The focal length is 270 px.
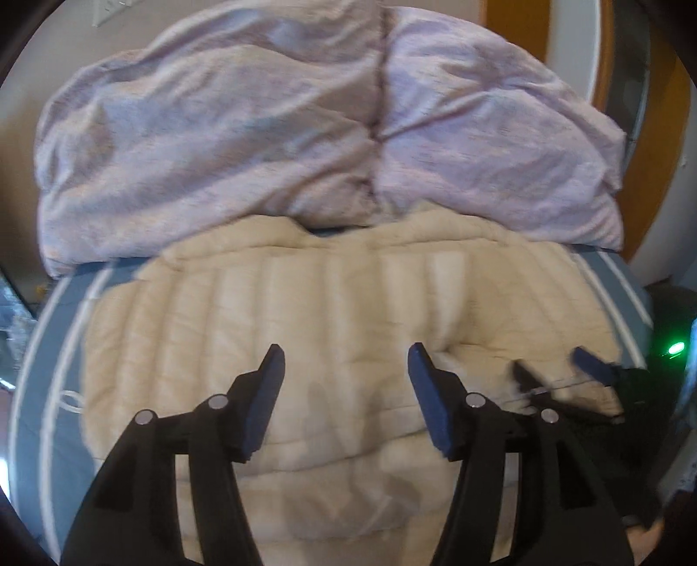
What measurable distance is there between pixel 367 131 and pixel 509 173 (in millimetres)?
198

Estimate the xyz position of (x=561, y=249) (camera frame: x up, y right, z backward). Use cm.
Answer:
(4.4, 27.9, -26.4)

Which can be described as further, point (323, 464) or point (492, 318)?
point (492, 318)

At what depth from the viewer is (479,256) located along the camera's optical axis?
28.9 cm

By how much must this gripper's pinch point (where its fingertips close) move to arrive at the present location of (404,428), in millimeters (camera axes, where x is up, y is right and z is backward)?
(-63, 39, -29)

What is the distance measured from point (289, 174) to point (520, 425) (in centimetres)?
30.7

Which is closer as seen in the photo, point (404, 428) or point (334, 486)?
point (334, 486)

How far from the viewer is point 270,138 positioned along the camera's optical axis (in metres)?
0.267

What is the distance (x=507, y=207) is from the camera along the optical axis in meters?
0.315

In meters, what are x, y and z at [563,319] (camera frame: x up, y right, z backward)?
(-0.040, 0.238, -0.220)

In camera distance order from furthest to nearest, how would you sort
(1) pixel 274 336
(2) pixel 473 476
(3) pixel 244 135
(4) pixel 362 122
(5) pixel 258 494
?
(4) pixel 362 122 > (3) pixel 244 135 > (1) pixel 274 336 > (5) pixel 258 494 > (2) pixel 473 476

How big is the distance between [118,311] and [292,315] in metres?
0.204

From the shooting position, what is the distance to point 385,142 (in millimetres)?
321

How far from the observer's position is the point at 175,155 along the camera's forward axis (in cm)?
25.0

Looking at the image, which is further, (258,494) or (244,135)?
(244,135)

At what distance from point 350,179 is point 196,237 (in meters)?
0.199

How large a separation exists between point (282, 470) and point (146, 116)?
39.5 centimetres

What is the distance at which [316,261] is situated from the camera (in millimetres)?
255

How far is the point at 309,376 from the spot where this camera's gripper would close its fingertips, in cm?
6.6

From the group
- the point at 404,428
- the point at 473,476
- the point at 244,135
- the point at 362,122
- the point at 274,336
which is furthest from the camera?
the point at 362,122

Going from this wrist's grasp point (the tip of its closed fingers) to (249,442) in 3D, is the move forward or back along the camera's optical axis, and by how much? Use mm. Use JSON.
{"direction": "back", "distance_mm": 66}

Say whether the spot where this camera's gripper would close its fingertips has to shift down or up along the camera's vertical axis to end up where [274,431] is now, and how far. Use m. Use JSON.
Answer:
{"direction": "down", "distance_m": 0.063}

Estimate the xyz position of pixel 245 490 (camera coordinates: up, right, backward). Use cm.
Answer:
(-12.9, -6.3, -12.0)

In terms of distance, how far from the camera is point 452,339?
206 millimetres

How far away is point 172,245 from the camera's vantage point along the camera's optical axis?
266 millimetres

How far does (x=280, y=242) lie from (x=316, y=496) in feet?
0.754

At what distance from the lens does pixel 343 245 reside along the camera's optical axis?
288 mm
